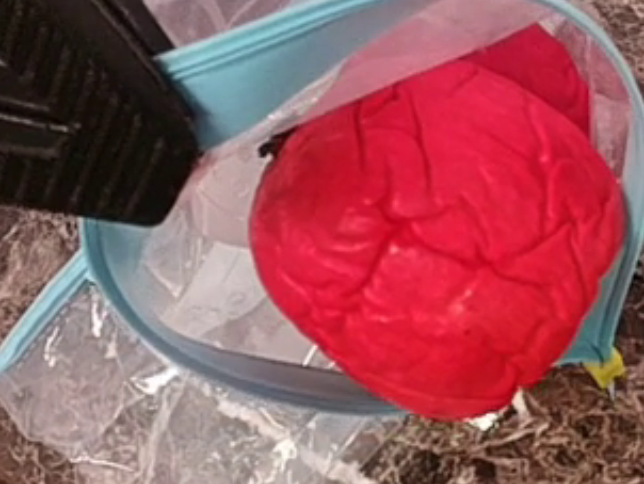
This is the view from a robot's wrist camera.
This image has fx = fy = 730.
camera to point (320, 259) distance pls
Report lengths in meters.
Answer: about 0.117 meters
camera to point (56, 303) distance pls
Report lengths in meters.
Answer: about 0.306 meters
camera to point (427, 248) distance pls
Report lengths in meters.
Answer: about 0.113 meters
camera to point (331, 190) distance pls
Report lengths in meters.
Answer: about 0.116 meters
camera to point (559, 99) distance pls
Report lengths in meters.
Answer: about 0.126 meters
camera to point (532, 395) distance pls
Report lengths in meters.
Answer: about 0.197 meters
